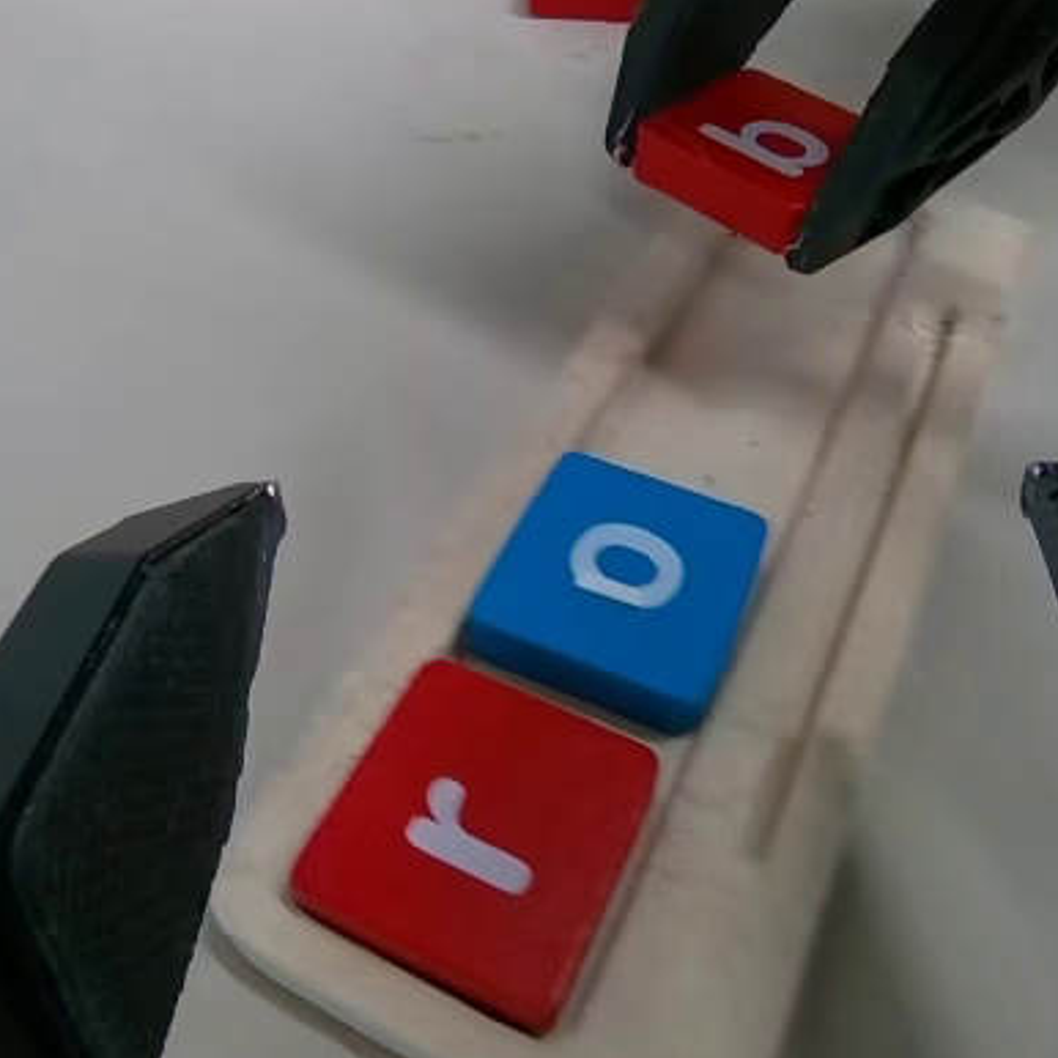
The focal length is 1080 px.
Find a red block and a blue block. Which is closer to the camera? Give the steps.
Red block: at (472, 842), depth ≈ 10.4 cm
Blue block: at (612, 596), depth ≈ 12.4 cm
Depths: 10.4 < 12.4
Closer: red block
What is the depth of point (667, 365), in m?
0.161
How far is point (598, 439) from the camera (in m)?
0.149
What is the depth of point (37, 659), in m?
0.067
